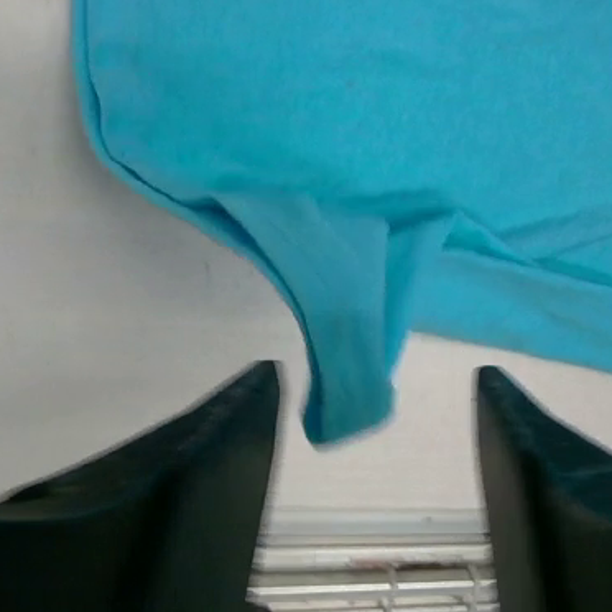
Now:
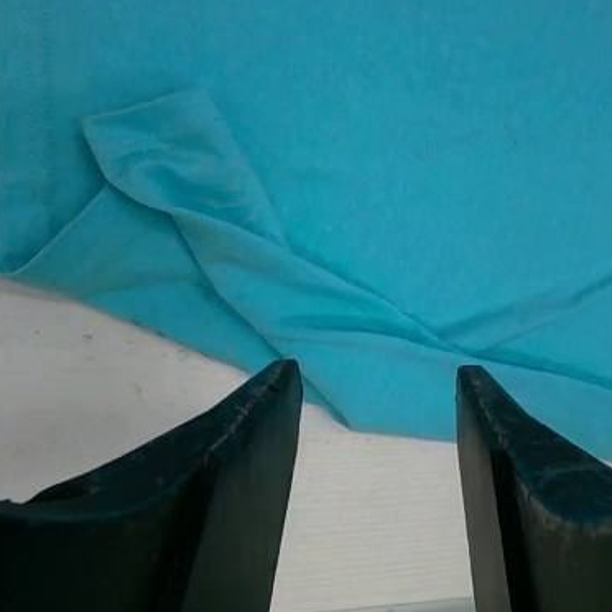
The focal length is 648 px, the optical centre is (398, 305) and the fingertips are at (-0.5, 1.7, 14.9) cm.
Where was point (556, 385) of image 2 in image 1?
out of view
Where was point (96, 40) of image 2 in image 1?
out of view
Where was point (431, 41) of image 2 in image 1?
out of view
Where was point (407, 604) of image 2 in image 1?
[445, 511]
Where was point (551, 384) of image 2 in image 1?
[608, 298]
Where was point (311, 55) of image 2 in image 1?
out of view
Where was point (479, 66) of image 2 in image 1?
out of view
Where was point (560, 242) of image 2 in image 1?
out of view
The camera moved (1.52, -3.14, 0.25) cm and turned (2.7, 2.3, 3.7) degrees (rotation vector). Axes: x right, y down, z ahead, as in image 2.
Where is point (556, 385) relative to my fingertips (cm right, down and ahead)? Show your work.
Match in image 1: out of view, so can't triangulate
Estimated depth ~ 30.7 cm
Right of the camera = (x - centre x) * depth / focal length = (556 - 398) * 30.7 / 648 = 7.5 cm
Down from the camera = (y - centre y) * depth / focal length = (385 - 305) * 30.7 / 648 = 3.8 cm
Offset = (right, down, depth) - fingertips = (7.5, 3.8, 30.7) - (-0.5, 1.7, 14.9) = (8.0, 2.1, 15.8) cm
Would the fingertips close on that exact spot? no
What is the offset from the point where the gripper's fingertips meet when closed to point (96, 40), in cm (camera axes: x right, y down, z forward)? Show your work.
Match in image 1: out of view, so can't triangulate
Estimated depth ~ 21.1 cm
Right of the camera ~ -10.0 cm
Down from the camera ~ -8.7 cm
Offset = (right, down, depth) - fingertips = (-10.0, -8.7, 21.1) - (-0.5, 1.7, 14.9) = (-9.5, -10.4, 6.2) cm
Would the fingertips close on that exact spot? no
